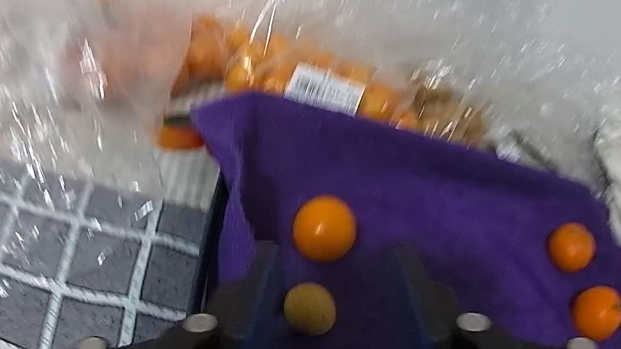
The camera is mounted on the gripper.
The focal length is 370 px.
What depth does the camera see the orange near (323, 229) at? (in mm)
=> 188 mm
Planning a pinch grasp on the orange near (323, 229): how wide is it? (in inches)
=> 1.3 in
